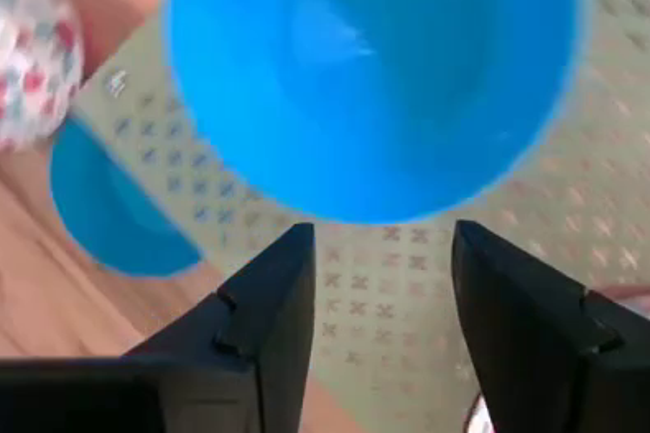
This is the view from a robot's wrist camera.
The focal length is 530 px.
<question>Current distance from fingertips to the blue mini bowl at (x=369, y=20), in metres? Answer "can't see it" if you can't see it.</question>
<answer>Looks like 0.080 metres.</answer>
